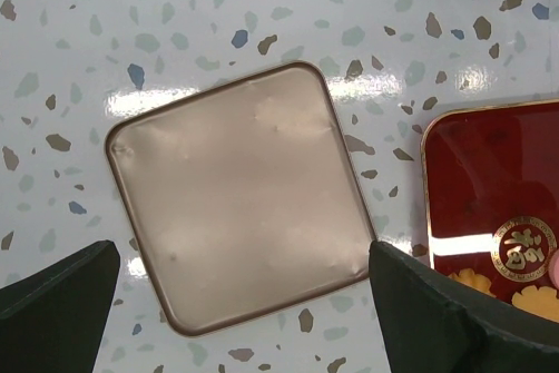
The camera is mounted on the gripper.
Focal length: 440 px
Prompt: To keep a napkin apart from the gold emblem, which side of the photo, right or left, should it be placed on?
Response: left

Prompt: If a detector's box for the lid landed squarely on the gold emblem, is the box displaced to the left or right of where it belongs?
Response: right

